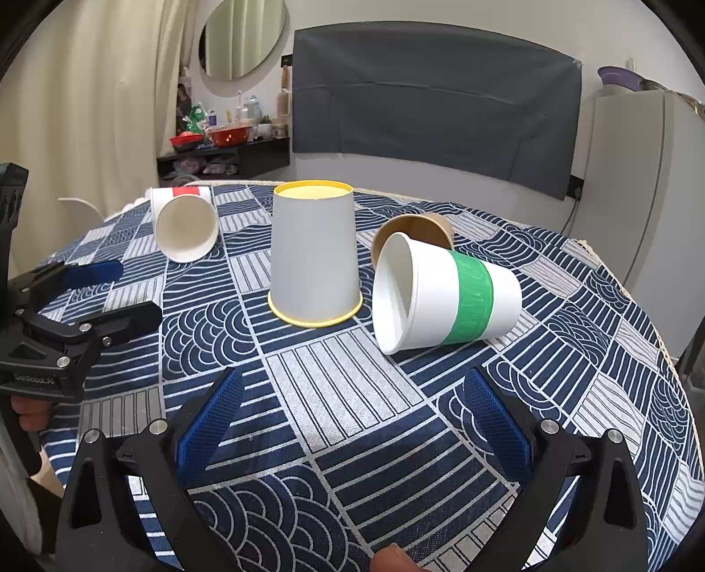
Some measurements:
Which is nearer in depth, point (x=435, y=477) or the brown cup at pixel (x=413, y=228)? point (x=435, y=477)
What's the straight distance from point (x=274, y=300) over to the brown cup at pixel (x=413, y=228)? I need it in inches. 4.9
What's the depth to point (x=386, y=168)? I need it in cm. 100.5
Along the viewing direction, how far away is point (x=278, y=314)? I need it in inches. 7.8
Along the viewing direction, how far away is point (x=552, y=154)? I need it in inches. 28.3
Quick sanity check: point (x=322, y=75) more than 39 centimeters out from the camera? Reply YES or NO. YES.
